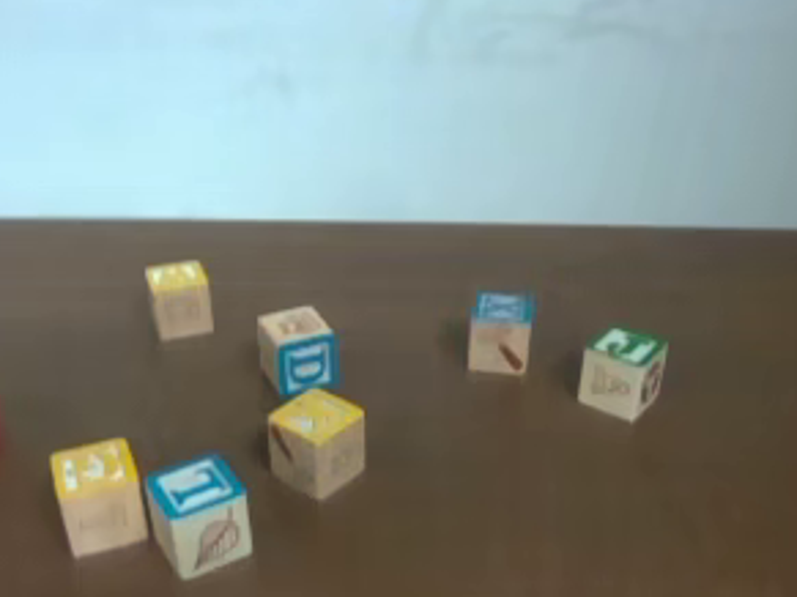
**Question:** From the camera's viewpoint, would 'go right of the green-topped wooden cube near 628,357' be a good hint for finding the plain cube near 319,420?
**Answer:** no

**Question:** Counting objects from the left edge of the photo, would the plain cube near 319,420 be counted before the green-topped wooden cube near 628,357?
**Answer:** yes

